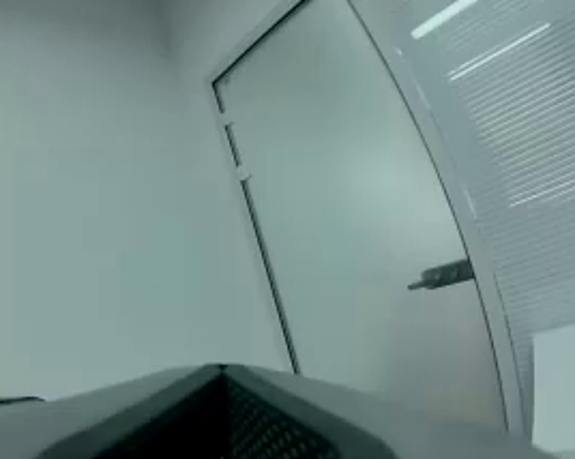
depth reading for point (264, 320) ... 5.4 feet
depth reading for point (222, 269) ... 5.8 feet
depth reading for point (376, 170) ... 4.1 feet
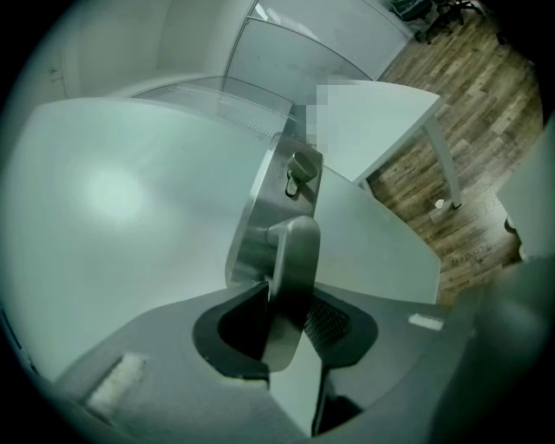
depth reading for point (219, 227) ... 1.1 feet
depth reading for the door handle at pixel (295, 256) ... 0.3 feet
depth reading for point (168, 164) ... 1.2 feet
